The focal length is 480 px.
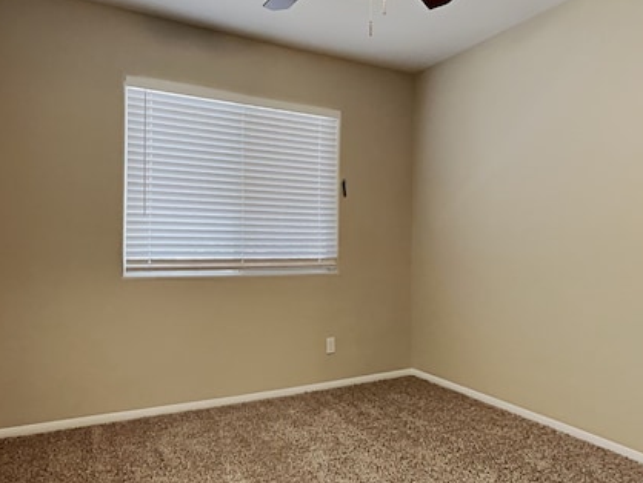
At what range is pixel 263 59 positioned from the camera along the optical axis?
10.7ft

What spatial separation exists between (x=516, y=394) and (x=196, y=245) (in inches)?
88.3

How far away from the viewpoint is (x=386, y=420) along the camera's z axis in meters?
3.01

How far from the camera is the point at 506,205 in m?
3.22

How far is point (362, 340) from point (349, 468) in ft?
4.74

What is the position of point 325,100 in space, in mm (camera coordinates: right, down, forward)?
(19, -1056, 3547)

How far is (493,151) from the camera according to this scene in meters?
3.30

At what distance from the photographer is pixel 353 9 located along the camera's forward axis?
2828mm

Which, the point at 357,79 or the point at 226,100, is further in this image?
the point at 357,79

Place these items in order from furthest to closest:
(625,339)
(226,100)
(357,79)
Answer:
(357,79) > (226,100) > (625,339)

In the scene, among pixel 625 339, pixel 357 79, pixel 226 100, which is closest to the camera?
pixel 625 339

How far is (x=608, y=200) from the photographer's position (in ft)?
8.68

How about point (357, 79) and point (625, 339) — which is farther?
point (357, 79)

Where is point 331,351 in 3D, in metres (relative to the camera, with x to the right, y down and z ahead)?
(0.06, 0.81, 3.63)

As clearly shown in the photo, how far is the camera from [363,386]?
144 inches

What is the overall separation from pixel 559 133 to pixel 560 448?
173 cm

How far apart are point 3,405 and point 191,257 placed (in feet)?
4.23

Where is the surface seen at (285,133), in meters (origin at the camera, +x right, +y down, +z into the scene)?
(-0.27, -0.78, 3.40)

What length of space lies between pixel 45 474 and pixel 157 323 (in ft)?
3.21

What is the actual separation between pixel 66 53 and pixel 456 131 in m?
2.64

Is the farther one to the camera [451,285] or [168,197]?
[451,285]

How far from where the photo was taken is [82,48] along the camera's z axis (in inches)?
104

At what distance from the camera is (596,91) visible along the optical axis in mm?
2679
